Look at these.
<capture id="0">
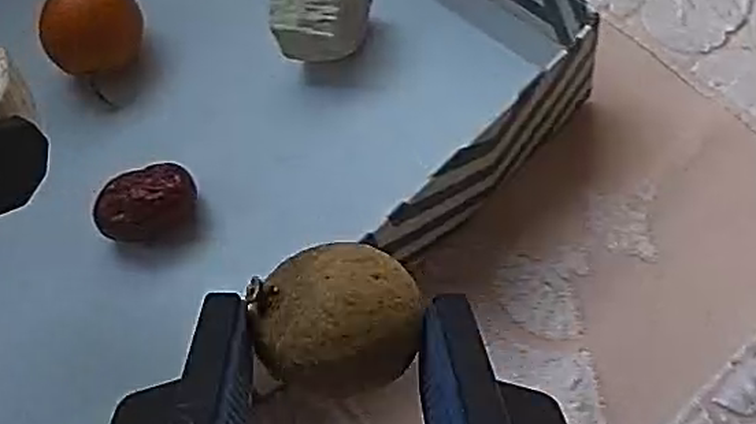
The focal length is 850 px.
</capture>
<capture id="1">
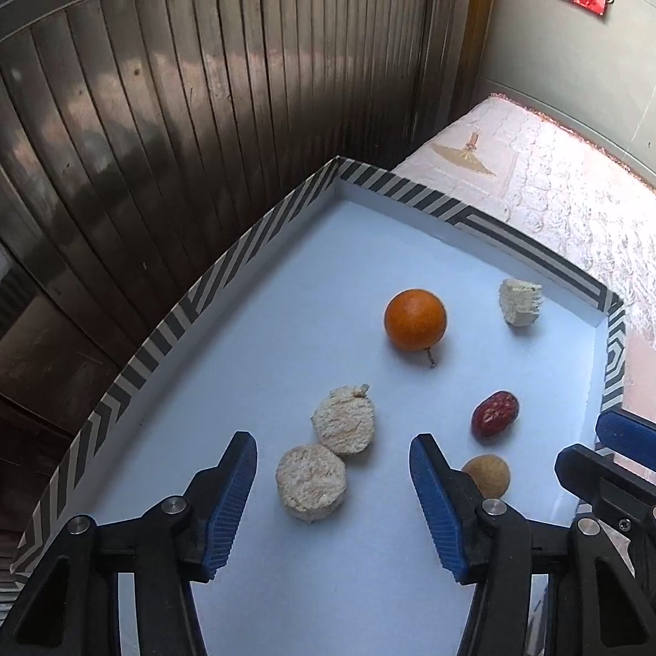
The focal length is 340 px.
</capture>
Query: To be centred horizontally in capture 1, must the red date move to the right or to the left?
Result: Left
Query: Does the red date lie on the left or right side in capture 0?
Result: Left
